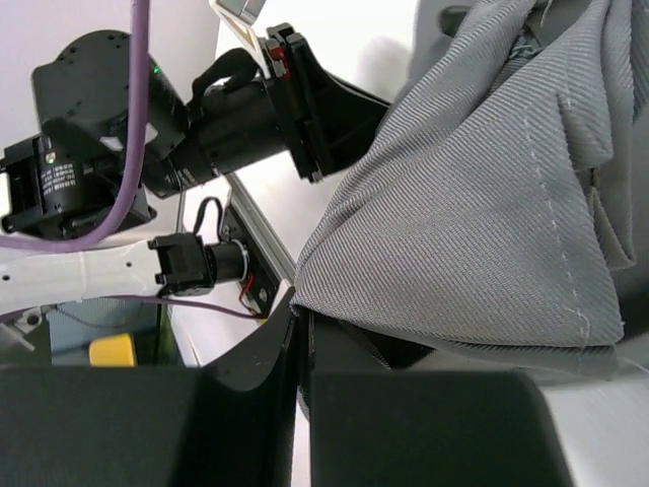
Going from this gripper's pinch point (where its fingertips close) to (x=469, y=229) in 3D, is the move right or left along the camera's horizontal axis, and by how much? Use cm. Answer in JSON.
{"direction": "right", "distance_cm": 4.7}

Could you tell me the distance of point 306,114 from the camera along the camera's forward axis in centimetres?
27.6

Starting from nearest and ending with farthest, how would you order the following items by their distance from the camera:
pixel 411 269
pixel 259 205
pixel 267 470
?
pixel 267 470, pixel 411 269, pixel 259 205

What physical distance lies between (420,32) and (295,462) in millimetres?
321

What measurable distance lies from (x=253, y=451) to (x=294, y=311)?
0.197ft

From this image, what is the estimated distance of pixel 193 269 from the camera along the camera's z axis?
0.538 meters

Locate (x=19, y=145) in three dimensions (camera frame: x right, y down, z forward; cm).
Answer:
(-21.8, -7.4, 28.0)

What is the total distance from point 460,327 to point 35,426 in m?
0.102

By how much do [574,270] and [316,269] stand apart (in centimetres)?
7.4

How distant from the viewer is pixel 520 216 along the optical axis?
11.3 cm

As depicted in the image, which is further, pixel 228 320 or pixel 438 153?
pixel 228 320

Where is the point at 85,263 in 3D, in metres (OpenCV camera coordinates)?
(-0.280, 0.016, 0.461)

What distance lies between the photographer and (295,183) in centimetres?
49.5

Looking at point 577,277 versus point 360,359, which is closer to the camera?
point 360,359

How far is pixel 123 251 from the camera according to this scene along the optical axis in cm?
49.1

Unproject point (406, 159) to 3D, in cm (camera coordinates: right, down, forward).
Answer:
(2.5, -2.7, 12.1)

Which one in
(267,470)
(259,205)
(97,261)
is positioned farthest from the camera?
(259,205)

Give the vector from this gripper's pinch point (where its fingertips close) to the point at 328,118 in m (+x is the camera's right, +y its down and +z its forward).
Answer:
(0.009, -0.112, 0.137)

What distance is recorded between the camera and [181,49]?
67.3 centimetres

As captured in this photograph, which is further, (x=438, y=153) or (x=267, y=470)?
(x=438, y=153)

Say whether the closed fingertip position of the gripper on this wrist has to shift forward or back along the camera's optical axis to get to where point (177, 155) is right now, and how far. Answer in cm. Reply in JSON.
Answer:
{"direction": "forward", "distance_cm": 12.5}

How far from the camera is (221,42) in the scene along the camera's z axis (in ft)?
2.050

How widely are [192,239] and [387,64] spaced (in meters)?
0.351

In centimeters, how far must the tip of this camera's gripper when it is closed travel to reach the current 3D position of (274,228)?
41.5

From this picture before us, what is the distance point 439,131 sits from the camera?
0.122m

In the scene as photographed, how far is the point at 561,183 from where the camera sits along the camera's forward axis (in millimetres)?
115

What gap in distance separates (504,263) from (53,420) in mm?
108
